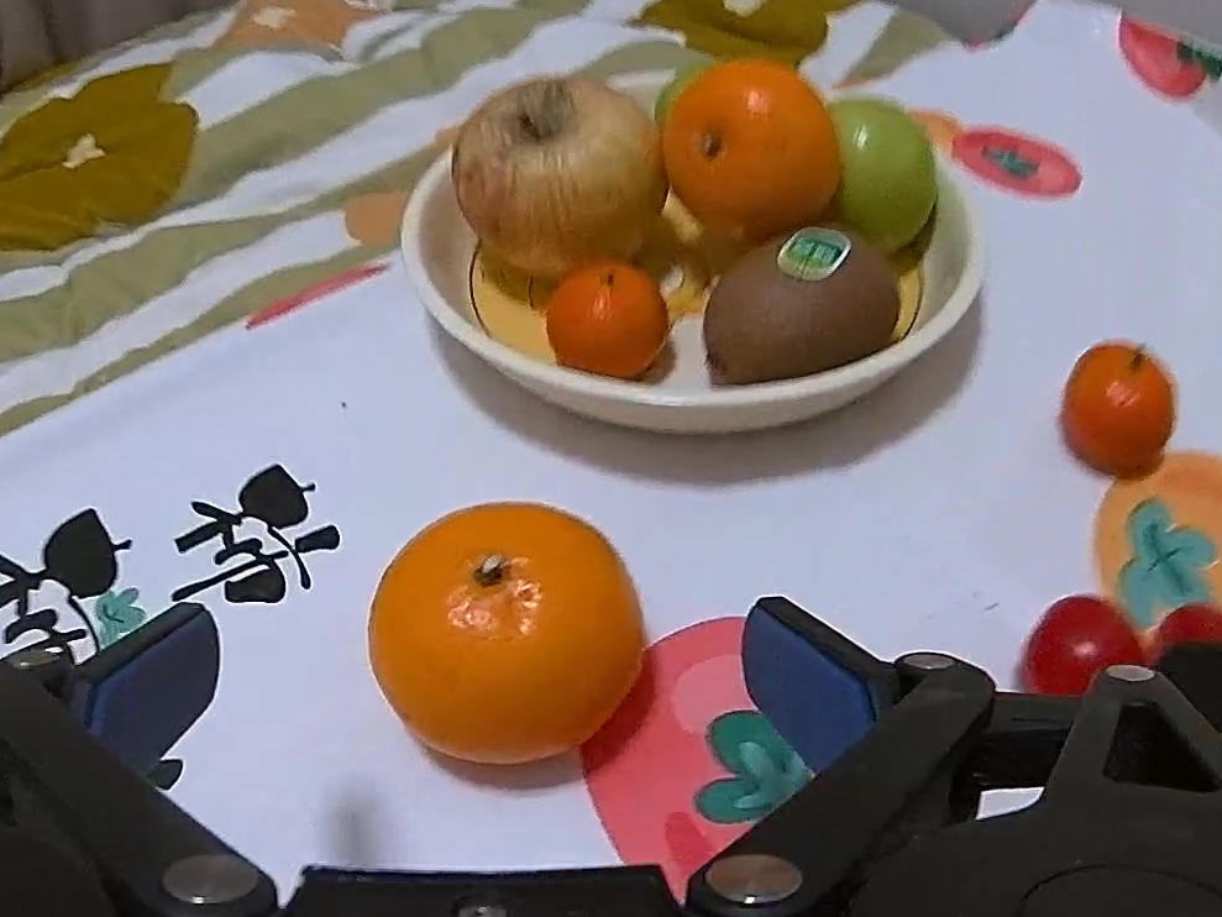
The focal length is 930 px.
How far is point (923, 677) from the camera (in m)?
0.095
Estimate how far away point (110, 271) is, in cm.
72.8
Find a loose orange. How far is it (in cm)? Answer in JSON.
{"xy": [505, 632], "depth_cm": 18.5}
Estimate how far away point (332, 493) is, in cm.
28.0
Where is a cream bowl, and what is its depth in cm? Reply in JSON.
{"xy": [692, 398], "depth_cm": 23.5}
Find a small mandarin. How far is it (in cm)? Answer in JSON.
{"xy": [1117, 408], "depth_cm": 22.3}
